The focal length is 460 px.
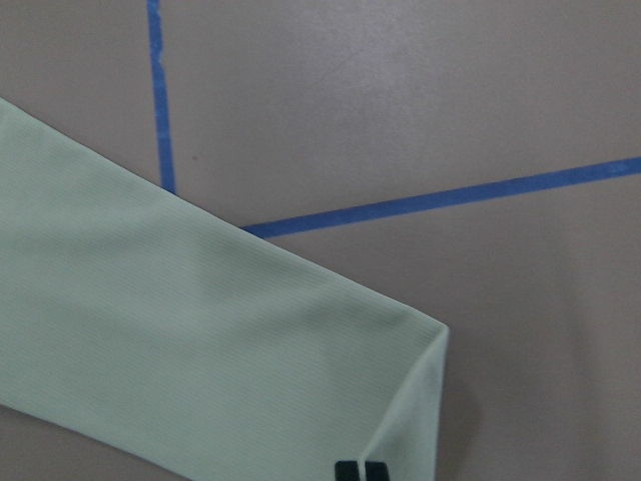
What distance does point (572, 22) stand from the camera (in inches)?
11.66

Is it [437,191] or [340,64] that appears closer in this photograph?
[437,191]

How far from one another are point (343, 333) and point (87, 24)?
292mm

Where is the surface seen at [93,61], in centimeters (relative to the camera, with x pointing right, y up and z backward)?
(-16.6, 12.9, -33.6)

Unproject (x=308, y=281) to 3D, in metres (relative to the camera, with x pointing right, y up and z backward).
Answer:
(-0.008, -0.026, -0.291)

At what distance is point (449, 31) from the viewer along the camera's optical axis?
30.6 centimetres

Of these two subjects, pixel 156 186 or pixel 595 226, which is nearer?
pixel 595 226

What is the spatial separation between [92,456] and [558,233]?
12.54 inches

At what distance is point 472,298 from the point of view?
277 millimetres

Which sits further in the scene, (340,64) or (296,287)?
(340,64)

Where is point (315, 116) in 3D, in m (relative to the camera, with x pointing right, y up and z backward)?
(-0.004, 0.081, -0.308)

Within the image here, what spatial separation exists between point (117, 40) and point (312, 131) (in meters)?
0.16

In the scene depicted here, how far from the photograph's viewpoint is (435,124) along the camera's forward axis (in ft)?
0.97

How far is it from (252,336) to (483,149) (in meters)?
0.19

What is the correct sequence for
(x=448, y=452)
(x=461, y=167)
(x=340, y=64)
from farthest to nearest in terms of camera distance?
(x=340, y=64) > (x=461, y=167) > (x=448, y=452)

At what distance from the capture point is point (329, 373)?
0.920 ft

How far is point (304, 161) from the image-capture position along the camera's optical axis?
30.4cm

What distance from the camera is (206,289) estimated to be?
298mm

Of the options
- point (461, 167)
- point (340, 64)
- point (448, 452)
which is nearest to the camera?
point (448, 452)

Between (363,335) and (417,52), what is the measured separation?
0.614 feet

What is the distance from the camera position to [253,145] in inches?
12.21

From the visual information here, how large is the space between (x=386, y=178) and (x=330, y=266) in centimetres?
6.6

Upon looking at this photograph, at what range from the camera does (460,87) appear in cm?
29.9
